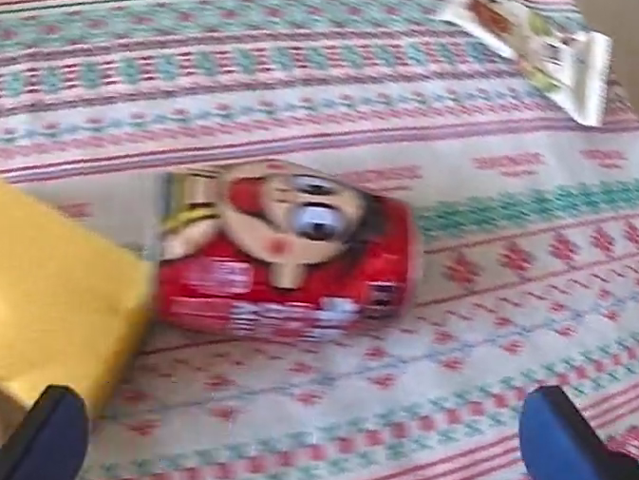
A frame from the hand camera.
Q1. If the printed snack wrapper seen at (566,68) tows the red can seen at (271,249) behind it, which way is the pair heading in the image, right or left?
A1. Right

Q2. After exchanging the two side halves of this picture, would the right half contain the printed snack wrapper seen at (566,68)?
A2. No

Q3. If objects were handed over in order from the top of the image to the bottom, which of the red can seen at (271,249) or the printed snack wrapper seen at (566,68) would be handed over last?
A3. The red can

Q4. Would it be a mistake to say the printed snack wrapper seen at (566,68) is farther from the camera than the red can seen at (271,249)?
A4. No

